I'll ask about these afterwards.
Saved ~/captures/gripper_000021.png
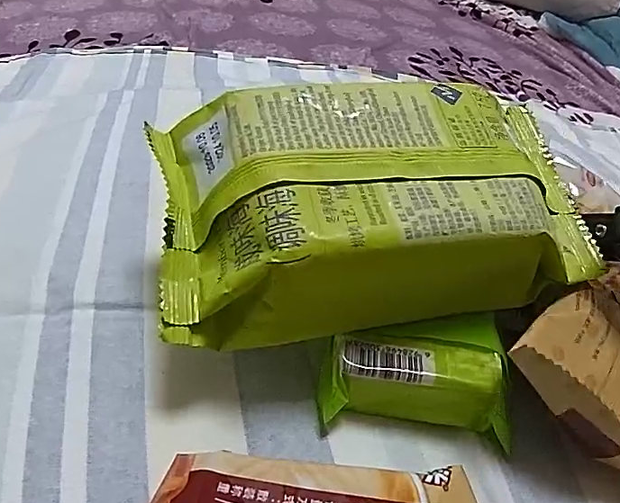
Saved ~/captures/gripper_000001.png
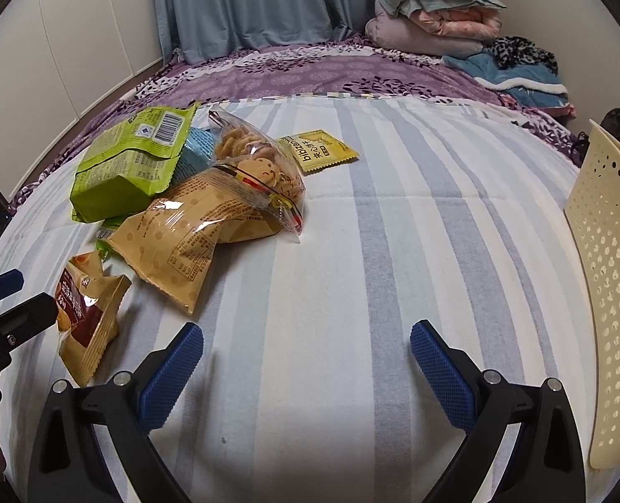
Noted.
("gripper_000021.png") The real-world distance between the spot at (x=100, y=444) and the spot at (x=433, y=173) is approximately 5.1 inches.
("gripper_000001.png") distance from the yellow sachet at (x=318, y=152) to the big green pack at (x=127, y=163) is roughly 6.3 inches
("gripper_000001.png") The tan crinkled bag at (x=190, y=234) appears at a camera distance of 5.3 inches.
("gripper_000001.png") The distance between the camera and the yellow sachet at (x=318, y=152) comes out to 8.8 inches.
